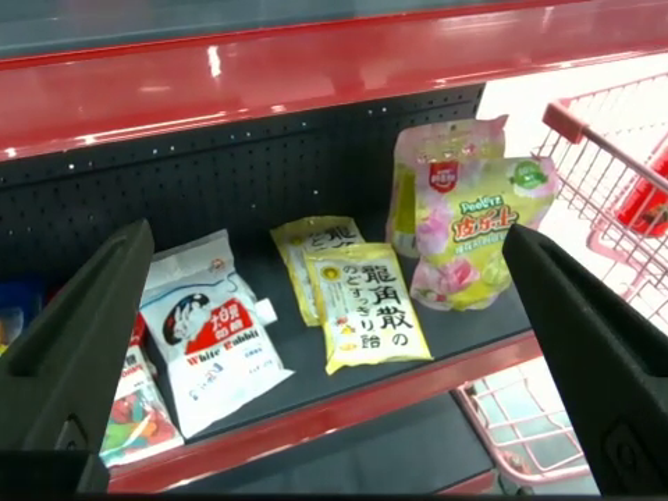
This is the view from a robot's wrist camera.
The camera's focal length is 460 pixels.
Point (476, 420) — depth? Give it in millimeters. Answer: Depth: 909mm.
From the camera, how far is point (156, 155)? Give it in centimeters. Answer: Roughly 55.6cm.
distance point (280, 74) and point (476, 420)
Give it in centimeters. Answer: Close to 86.0cm.
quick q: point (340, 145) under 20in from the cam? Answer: no
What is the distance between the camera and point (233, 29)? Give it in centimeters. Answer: 21.1cm from the camera.
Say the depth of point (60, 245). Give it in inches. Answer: Around 22.6in.
